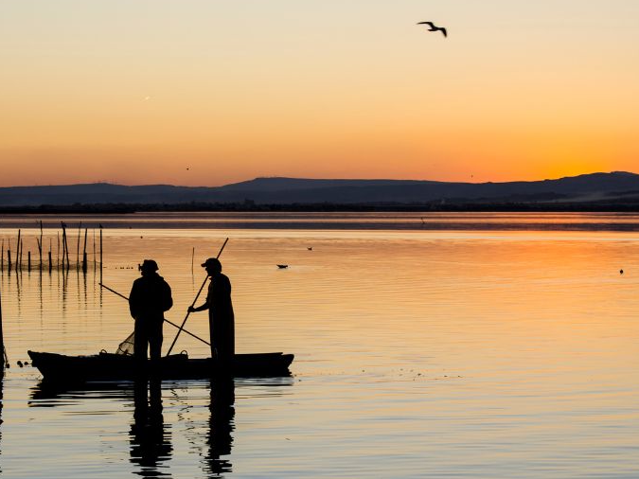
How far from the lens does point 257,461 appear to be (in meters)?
16.7

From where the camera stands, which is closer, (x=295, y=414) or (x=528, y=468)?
(x=528, y=468)

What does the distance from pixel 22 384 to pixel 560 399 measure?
32.0ft

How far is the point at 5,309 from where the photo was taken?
41034 mm

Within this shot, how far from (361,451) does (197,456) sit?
7.12 ft

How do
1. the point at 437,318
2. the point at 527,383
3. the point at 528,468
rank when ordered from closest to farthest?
1. the point at 528,468
2. the point at 527,383
3. the point at 437,318

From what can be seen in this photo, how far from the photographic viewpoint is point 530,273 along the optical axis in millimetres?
66084

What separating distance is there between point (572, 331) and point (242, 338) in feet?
29.7

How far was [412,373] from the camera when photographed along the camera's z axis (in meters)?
26.3

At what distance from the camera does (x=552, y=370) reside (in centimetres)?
2714

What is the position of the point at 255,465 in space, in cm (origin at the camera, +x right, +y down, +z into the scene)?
(-80, 283, 1636)

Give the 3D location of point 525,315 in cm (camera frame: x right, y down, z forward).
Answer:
(634, 235, 4088)

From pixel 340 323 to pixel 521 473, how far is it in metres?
21.3

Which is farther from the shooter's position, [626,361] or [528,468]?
[626,361]

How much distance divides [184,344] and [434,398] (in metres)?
12.1

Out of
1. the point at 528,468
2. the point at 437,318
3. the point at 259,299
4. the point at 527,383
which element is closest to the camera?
the point at 528,468

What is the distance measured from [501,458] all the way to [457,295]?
104 feet

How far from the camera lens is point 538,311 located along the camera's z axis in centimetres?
4239

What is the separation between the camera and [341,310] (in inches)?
1614

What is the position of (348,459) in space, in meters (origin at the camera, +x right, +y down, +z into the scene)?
(0.37, 2.80, 16.69)

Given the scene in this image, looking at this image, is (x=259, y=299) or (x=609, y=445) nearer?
(x=609, y=445)

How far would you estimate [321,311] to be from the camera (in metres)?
40.8

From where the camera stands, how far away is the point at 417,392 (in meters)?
23.6
